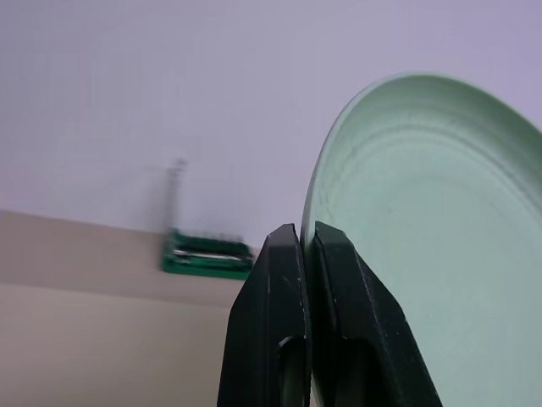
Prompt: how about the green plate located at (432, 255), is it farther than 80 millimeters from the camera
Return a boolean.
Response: True

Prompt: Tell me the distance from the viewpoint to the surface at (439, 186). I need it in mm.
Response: 156 millimeters

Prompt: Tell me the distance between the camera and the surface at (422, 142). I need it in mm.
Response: 156 millimeters

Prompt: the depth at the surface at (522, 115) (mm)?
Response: 169 millimeters

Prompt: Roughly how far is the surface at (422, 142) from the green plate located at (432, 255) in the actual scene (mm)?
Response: 53 millimeters

